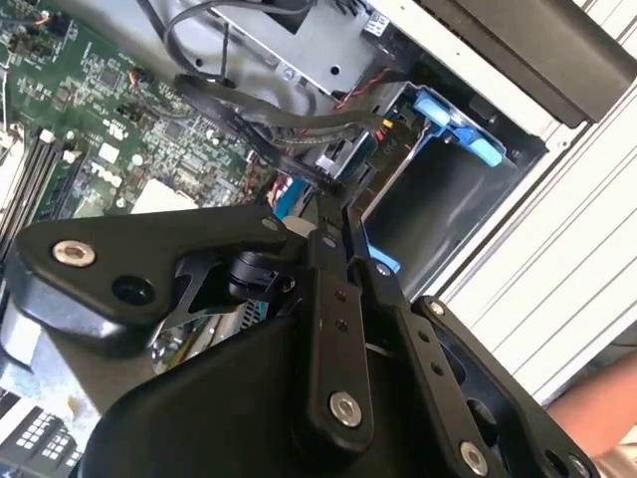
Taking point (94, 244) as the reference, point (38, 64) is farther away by 0.216 metres.
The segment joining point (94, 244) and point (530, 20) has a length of 0.171 metres.
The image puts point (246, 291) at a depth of 0.107 metres.
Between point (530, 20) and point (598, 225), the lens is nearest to point (530, 20).
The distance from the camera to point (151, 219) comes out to 0.090 metres.
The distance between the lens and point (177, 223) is 0.093 metres.
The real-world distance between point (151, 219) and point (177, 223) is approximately 0.006 metres.
